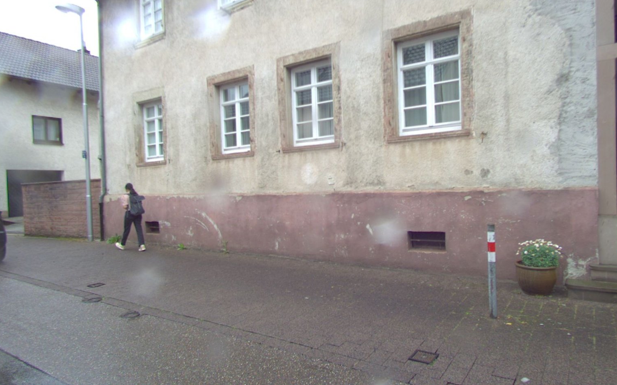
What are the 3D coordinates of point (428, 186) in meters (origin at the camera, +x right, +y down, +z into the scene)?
(1.78, -0.09, 5.99)

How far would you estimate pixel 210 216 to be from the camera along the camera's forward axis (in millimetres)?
8741

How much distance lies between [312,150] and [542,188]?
3642 mm

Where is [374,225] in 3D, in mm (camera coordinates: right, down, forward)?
(1052, 519, 6474)

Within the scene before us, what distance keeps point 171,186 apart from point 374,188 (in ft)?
17.3

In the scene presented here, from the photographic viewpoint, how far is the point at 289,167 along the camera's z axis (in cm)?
748

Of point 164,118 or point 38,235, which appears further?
point 38,235

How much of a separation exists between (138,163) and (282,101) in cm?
480

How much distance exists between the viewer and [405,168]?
20.3 feet

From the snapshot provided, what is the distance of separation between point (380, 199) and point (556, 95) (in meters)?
2.70

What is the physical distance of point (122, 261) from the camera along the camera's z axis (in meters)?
8.34

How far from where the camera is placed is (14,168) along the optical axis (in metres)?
18.8

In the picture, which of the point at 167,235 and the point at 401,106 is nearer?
the point at 401,106

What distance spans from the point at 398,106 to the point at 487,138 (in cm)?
145

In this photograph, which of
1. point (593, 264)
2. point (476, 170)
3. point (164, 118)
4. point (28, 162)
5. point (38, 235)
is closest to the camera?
point (593, 264)

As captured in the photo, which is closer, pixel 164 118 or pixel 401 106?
pixel 401 106

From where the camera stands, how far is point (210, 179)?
8808 millimetres

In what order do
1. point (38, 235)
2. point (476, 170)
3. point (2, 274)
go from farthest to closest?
point (38, 235) > point (2, 274) > point (476, 170)

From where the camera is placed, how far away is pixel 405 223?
6.16 meters

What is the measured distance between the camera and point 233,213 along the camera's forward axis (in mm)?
8316

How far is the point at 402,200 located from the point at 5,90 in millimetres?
20027

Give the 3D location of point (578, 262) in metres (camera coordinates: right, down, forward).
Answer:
(3.27, 0.83, 4.87)

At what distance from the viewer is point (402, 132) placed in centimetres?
639
